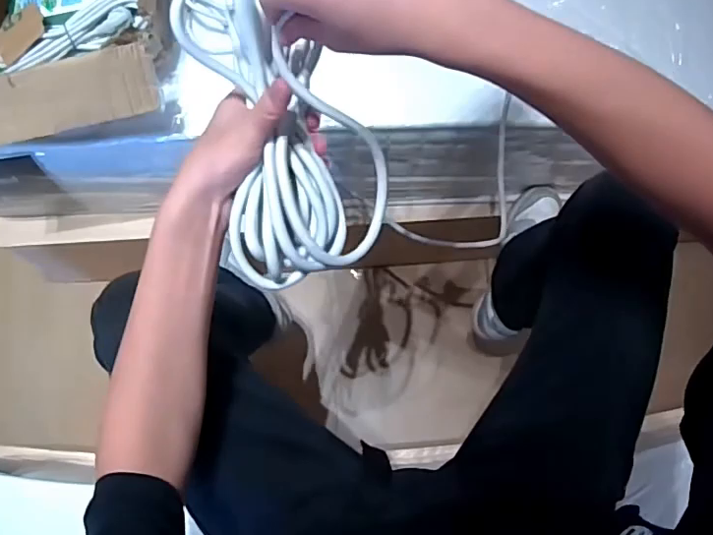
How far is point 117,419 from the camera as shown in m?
0.376

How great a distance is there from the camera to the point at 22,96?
58.3cm

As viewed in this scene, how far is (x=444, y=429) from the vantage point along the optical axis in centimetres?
101.5

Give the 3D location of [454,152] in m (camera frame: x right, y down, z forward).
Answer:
(0.136, -0.154, 0.807)

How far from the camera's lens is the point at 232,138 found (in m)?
0.372

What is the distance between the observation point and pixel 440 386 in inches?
41.57

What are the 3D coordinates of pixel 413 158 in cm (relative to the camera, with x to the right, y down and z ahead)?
(7.3, -13.6, 75.6)

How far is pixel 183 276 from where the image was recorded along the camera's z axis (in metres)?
0.386

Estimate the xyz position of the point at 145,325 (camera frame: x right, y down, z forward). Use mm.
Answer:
(-139, 40, 384)

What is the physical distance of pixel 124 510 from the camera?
1.164ft

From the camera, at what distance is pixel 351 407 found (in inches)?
41.81

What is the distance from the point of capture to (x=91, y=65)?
0.592m
